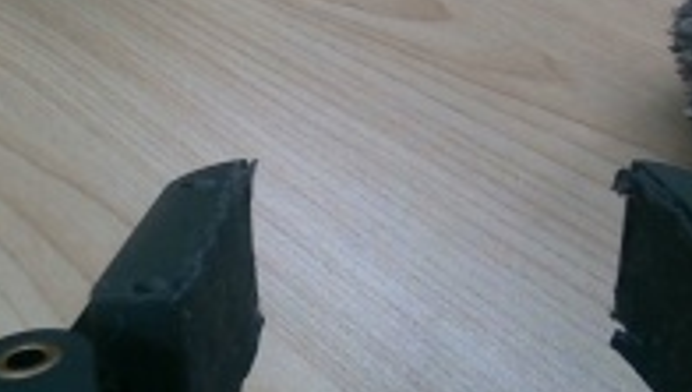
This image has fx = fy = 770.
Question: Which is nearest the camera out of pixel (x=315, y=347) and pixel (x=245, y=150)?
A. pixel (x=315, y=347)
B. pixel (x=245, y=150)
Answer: A

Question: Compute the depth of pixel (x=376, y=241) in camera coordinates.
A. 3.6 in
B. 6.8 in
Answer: B

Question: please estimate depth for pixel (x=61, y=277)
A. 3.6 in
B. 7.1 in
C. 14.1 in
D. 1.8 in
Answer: B

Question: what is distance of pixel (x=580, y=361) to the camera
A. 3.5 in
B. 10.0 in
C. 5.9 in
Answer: C

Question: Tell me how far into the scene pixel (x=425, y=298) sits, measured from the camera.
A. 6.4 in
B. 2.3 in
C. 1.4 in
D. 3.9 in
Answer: A

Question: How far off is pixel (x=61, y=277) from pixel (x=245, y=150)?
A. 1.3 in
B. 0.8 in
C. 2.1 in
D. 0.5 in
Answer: C

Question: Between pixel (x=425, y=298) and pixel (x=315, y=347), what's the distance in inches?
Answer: 1.0 in

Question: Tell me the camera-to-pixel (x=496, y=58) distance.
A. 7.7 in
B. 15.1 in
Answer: A

